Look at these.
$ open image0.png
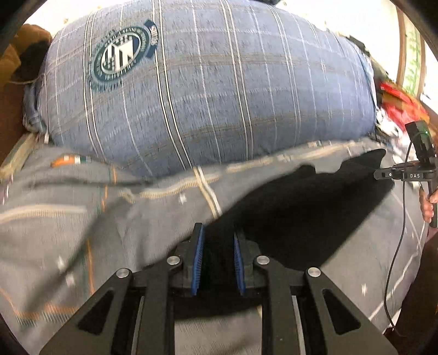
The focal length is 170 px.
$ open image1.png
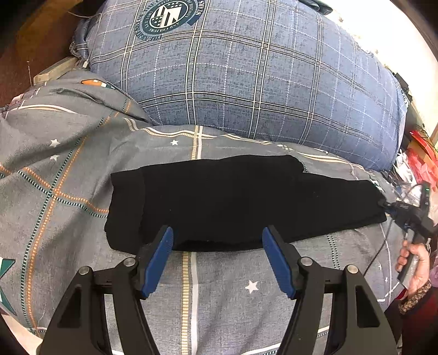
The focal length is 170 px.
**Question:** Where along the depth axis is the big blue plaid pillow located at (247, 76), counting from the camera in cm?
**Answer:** 32.1cm

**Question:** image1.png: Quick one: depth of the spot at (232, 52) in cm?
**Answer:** 28.8cm

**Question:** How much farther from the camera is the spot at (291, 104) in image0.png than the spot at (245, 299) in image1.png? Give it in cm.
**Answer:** 20.6cm

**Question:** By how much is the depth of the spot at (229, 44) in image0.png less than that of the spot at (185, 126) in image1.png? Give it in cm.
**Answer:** 10.6cm

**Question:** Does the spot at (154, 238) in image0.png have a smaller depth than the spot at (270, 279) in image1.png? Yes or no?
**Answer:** no

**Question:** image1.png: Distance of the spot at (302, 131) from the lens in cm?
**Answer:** 41.1cm

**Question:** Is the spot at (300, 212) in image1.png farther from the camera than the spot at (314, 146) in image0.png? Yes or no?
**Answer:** no

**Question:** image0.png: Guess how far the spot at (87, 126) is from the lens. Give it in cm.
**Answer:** 24.1cm

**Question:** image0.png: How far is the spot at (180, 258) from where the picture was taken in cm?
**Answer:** 7.9cm

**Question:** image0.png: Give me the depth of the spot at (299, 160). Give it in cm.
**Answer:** 38.1cm

